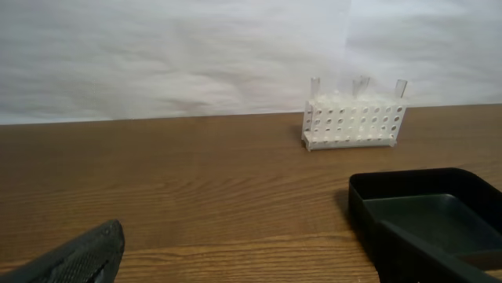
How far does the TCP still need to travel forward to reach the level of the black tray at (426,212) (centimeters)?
Around 20.1 cm to go.
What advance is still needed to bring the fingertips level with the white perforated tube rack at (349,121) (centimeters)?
About 38.0 cm, forward only.
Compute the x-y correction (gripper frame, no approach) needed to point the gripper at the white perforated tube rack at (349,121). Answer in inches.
Move the gripper 7.2 in to the right and 4.0 in down.
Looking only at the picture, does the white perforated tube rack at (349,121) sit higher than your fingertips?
Yes.
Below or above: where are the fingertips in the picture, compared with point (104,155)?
The fingertips appear below point (104,155) in the picture.
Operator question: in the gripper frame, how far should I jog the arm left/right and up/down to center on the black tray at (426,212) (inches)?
Aligning the claw with the black tray at (426,212) in the end effector's frame takes 9.5 in to the right and 6.5 in down.
